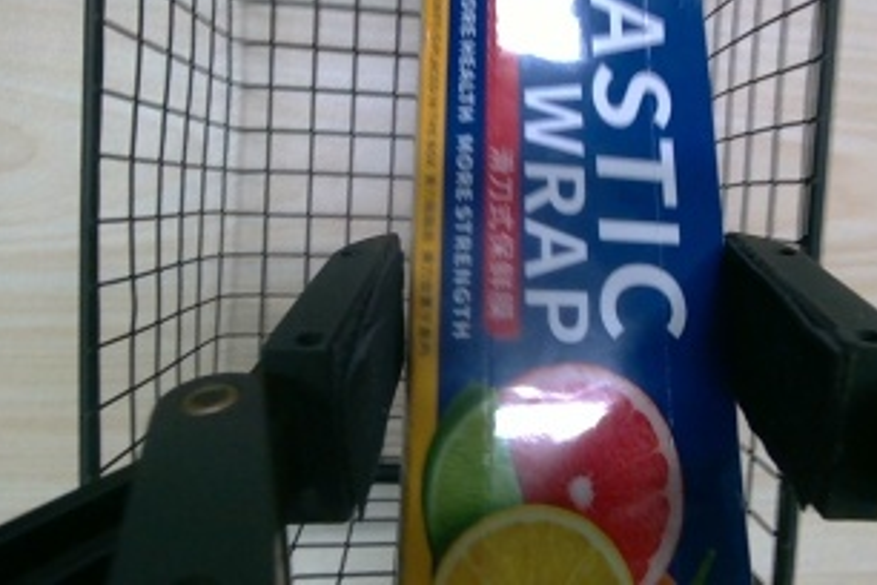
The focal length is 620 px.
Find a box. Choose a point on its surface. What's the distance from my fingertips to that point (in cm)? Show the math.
Where the fingertips would meet: at (555, 282), depth ≈ 11.4 cm
Box: at (574, 483), depth ≈ 7.6 cm
Ahead = object depth - fingertip depth = 7.6 - 11.4 = -3.8 cm
Right of the fingertips ≈ -0.1 cm
Down from the fingertips ≈ 2.2 cm
Distance = √(ahead² + right² + down²) = √((-3.8)² + (-0.1)² + 2.2²) = 4.4 cm
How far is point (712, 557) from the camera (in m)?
0.076
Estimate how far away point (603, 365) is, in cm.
8.1
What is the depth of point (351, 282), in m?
0.085
